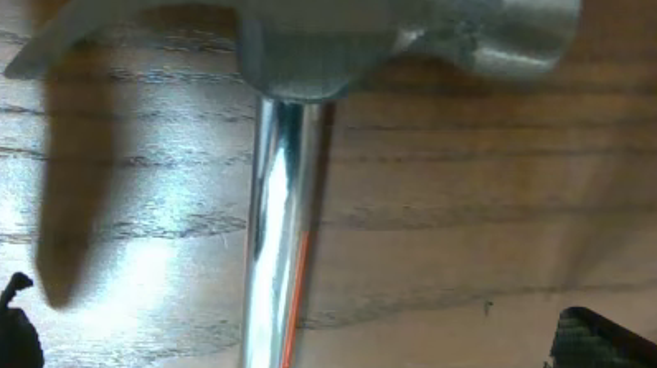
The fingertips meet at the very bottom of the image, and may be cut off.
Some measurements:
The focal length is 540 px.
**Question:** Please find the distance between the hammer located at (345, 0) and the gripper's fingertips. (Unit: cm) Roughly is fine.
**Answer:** 6 cm

